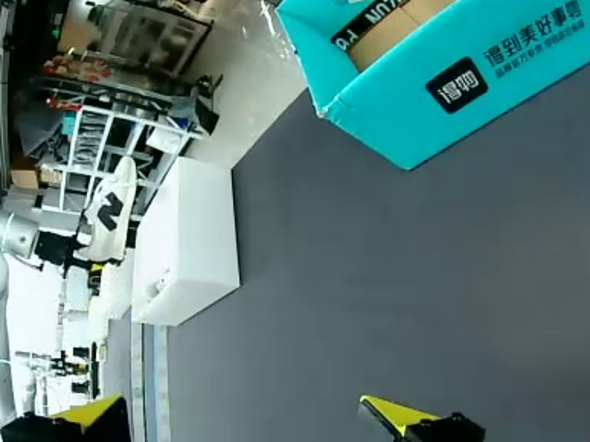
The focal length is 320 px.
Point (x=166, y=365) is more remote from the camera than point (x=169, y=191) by 167 mm.
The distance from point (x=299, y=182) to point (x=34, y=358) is 1638 mm.
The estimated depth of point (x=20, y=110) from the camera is 2358 mm.
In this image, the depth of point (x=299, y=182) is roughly 561 mm.
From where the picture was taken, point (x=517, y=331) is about 240 mm away.
